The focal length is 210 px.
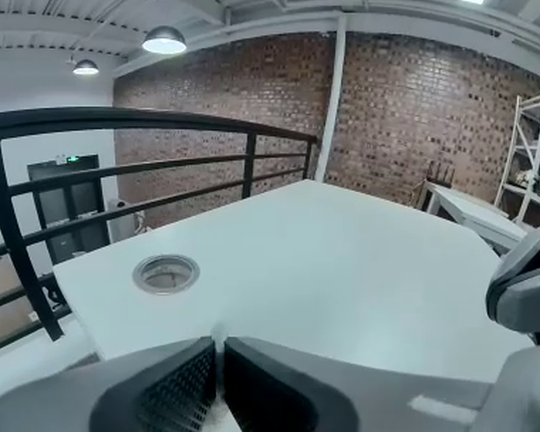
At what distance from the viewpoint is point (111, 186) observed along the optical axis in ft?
17.081

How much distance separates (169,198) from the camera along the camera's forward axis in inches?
38.49

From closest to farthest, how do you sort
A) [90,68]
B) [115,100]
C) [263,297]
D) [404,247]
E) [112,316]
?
[112,316]
[263,297]
[404,247]
[90,68]
[115,100]

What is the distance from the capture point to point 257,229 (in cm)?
31.9

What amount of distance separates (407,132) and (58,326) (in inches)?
139.14

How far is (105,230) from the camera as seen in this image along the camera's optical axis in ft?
15.831

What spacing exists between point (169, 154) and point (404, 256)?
4.715 metres

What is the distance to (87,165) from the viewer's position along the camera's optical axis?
4.342m

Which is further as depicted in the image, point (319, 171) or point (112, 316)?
point (319, 171)

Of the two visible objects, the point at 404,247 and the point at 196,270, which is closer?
the point at 196,270

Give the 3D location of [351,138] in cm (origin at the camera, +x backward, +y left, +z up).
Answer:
(-278.8, -108.7, 100.9)

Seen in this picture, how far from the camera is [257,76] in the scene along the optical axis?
10.040 feet

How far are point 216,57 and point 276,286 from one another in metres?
4.226

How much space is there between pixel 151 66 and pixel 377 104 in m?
4.538

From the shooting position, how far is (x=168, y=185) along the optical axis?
14.499 feet

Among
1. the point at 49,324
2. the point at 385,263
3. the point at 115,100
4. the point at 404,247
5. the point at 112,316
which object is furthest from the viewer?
the point at 115,100

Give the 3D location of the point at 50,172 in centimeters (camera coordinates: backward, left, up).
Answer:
(-337.1, 499.6, 117.3)

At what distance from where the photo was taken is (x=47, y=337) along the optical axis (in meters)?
0.513

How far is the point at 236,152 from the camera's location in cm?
352.2

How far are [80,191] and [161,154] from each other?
8.930 ft

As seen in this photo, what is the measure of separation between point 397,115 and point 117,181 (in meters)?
6.715

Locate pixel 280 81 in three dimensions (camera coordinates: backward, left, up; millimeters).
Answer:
(-2958, -221, 1961)
